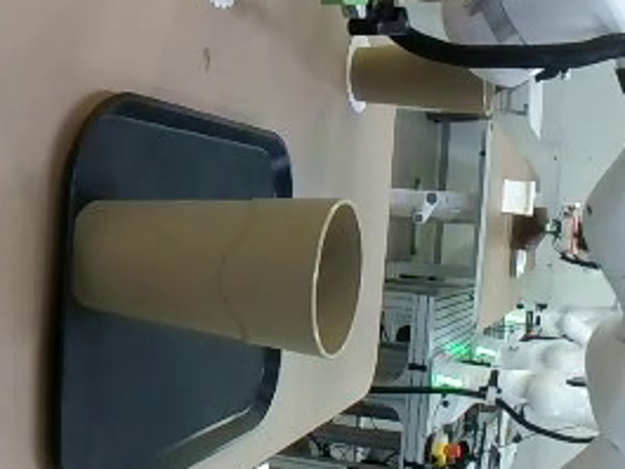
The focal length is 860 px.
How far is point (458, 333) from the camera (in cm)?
285.4
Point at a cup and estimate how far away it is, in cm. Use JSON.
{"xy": [265, 272], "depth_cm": 42.7}
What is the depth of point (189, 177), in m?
0.620
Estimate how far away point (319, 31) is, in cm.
86.0
